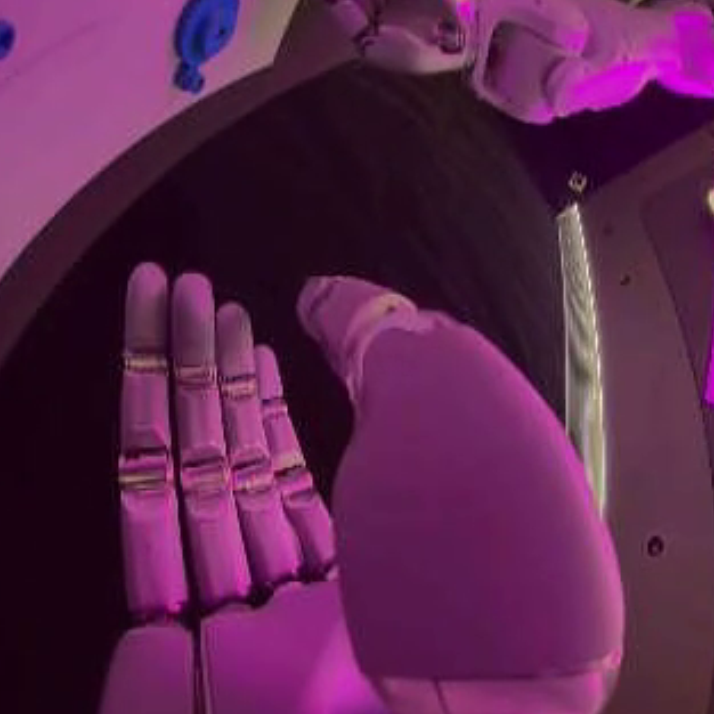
range to the point at 532,254 = 1.67 m
excess range of the point at 523,151 relative to the point at 610,222 = 0.36 m
sensor-to-point at 619,222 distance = 1.73 m
closest between the point at 585,174 and the point at 633,466 = the point at 633,466
depth at the point at 138,124 = 0.20 m
range the point at 610,222 to the point at 523,151 = 0.84 m
direct distance the point at 633,466–the point at 138,124 = 1.79 m
